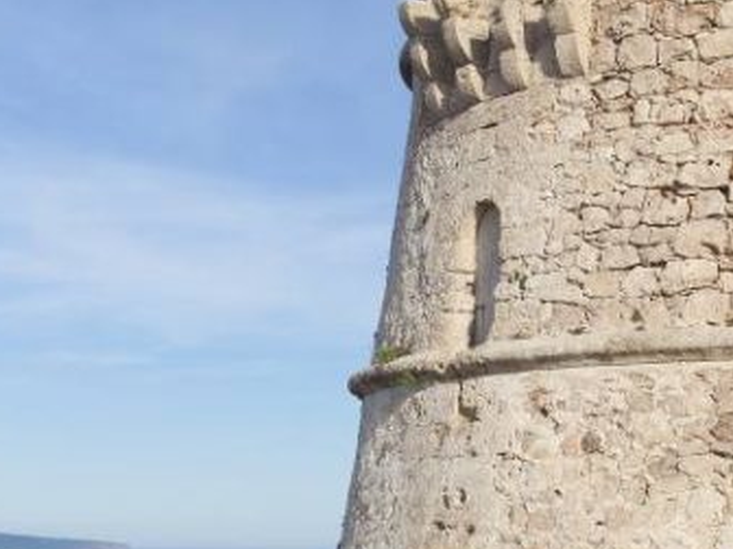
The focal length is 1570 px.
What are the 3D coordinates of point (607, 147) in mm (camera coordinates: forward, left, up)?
(9593, -1482, 779)

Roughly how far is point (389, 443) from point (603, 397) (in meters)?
1.92

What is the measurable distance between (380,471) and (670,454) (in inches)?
95.2

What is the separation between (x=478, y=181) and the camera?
10.4 m

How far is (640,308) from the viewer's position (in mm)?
9164

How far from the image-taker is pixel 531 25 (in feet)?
33.1

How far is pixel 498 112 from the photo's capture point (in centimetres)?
1035

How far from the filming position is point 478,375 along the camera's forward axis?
979 centimetres

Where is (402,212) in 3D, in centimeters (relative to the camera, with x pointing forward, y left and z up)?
(1160, -27, 46)

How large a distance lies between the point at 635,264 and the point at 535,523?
5.39 ft

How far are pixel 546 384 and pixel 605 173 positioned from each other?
1.35 meters

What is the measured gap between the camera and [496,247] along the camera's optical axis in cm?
1019

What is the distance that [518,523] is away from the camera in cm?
918

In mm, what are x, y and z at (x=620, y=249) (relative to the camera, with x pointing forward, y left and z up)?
(9335, -1523, 148)

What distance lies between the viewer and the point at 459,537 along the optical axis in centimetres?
947

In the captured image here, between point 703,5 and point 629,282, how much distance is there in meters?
1.79

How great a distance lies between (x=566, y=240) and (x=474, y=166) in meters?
1.10

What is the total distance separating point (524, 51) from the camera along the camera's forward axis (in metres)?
10.1
